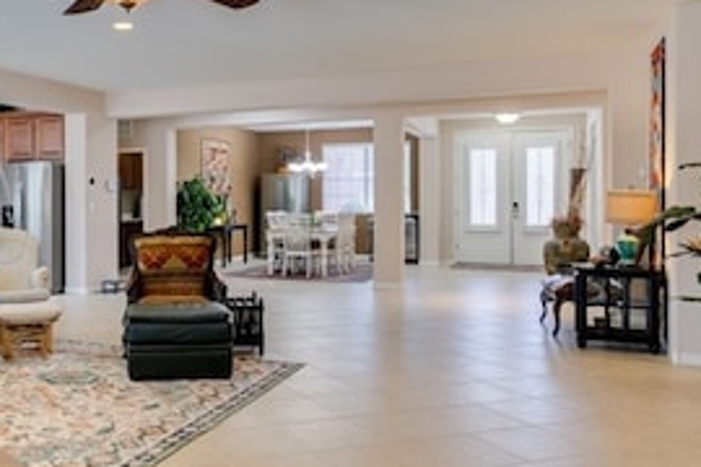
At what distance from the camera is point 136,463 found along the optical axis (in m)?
3.34

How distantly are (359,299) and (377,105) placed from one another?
2.26 meters

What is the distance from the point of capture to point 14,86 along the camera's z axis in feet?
23.3

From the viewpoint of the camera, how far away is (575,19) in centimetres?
607

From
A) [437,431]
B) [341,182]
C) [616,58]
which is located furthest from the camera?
[341,182]

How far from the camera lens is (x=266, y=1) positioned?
16.0 ft

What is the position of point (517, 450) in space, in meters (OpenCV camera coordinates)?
(0.75, 1.03, 3.93)

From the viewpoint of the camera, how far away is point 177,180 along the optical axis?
11.2 m

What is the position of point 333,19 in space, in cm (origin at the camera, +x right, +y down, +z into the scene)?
(-15, -159, 555)

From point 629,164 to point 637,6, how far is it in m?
2.48

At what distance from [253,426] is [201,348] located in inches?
38.7

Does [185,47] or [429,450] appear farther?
[185,47]

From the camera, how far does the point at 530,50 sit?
7.30m

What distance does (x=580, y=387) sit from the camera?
524 centimetres

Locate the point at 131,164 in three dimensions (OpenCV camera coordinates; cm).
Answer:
(-337, -106, 1093)

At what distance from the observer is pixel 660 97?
256 inches

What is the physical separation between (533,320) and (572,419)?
3429 millimetres

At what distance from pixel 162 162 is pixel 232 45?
15.0 feet

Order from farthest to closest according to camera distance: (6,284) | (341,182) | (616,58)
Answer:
(341,182) → (616,58) → (6,284)

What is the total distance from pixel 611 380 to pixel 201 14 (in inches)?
145

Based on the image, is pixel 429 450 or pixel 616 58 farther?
pixel 616 58

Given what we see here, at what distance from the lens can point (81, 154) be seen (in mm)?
8725

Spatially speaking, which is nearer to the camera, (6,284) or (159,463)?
(159,463)
